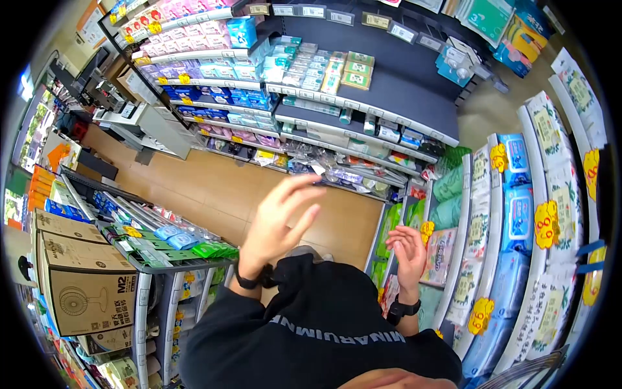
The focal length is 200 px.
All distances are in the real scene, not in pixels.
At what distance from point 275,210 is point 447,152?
48.05 inches

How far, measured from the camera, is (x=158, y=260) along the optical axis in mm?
487

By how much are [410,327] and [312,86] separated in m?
0.874

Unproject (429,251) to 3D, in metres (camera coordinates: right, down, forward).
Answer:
(0.547, 0.256, 0.750)

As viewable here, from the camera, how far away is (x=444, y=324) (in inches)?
17.08

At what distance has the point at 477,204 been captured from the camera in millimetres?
490

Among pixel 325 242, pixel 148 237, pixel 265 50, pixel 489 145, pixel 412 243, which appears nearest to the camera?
pixel 412 243

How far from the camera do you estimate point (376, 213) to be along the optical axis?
5.324 ft

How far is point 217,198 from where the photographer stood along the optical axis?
1.998 m

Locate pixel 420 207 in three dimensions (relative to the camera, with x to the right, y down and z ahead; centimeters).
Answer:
(66.7, 7.7, 104.3)

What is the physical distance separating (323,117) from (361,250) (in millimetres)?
1105

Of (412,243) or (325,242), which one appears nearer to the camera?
(412,243)

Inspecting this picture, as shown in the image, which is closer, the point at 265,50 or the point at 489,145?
the point at 489,145

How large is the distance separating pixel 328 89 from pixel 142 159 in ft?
8.358

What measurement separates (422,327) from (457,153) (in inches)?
40.06

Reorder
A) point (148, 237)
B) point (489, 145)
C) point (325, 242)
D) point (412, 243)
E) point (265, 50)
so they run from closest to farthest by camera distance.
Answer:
point (412, 243) < point (489, 145) < point (148, 237) < point (265, 50) < point (325, 242)

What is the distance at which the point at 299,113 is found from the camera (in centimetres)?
97.1

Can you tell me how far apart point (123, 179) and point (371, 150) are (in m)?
3.035

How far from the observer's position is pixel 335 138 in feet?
3.534

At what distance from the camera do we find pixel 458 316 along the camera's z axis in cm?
38.7

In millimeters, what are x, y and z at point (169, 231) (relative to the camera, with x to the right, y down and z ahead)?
(-640, 174, 762)

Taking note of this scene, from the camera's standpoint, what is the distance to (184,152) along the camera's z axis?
6.197ft

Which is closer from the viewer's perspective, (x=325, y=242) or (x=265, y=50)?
(x=265, y=50)
